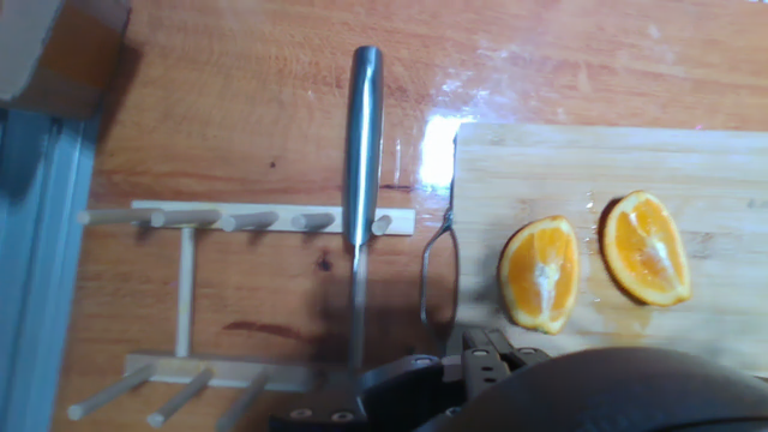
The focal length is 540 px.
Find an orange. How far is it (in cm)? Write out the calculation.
Pixel: (540, 253)
Endpoints: (538, 221), (538, 329)
Apparent size = 329 - 221 = 108 px
True size ≈ 7.2 cm
Distance = focal length · true size / apparent size = 540 · 7.2 / 108 = 36.0 cm
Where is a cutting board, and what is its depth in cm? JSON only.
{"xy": [537, 172], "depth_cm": 39.5}
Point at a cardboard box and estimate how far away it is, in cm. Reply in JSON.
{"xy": [76, 36], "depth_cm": 36.8}
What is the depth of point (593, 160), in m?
0.393
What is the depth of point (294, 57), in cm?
41.9
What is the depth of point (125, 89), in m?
0.425
